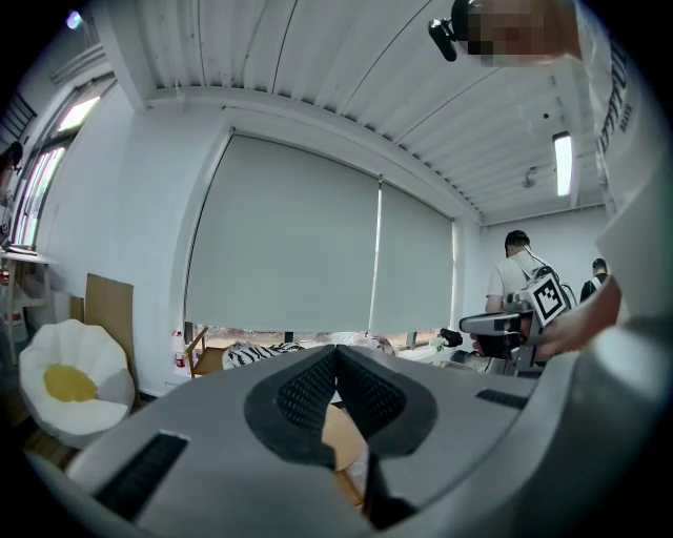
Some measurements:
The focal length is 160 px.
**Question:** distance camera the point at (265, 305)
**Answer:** The picture puts the point at (265, 305) at a depth of 1.22 metres.

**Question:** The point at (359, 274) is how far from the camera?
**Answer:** The depth of the point at (359, 274) is 1.58 metres.

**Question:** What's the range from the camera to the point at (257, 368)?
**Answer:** From where the picture was taken, the point at (257, 368) is about 0.07 metres away.

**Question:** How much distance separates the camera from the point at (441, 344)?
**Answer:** From the lens, the point at (441, 344) is about 1.32 metres away.

